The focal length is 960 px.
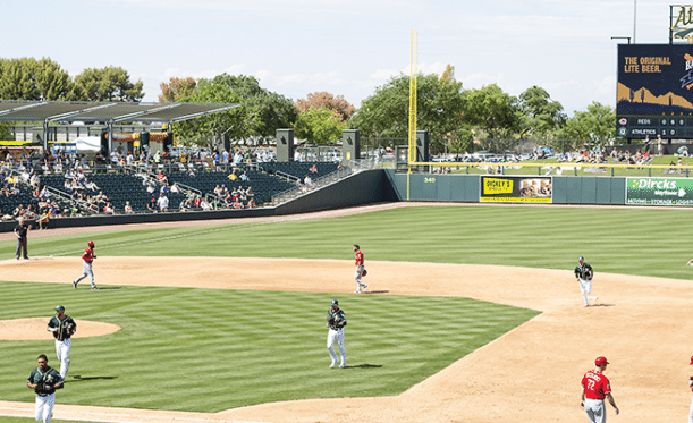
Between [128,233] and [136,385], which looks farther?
[128,233]

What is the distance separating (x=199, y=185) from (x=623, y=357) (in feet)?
160

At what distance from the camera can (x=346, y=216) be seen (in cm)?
6638

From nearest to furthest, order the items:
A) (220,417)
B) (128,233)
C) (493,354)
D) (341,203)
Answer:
(220,417), (493,354), (128,233), (341,203)

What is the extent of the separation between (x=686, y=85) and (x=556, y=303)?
52.2m

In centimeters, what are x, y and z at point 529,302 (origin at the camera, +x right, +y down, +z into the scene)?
(621, 309, 3229)

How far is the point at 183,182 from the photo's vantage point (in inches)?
2709

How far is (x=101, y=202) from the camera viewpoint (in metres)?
60.8

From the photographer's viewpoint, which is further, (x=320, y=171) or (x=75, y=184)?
(x=320, y=171)

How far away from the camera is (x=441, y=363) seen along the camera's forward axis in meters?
23.5

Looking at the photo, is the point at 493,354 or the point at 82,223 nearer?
the point at 493,354

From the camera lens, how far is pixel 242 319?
95.4 ft

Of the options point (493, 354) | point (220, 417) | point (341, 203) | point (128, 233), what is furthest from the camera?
point (341, 203)

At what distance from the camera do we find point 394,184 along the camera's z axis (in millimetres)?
78109

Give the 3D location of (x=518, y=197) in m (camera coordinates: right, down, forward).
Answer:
(13.13, -1.03, 72.27)

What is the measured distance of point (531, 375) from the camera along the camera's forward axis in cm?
2224

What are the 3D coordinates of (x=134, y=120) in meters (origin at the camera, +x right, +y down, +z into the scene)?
(-15.15, -6.53, 70.29)

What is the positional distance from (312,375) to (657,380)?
312 inches

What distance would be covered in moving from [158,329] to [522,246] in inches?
1004

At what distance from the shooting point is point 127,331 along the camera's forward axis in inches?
1090

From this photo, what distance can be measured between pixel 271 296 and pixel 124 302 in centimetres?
483

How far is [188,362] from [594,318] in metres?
12.6

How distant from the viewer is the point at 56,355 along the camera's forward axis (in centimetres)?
2497
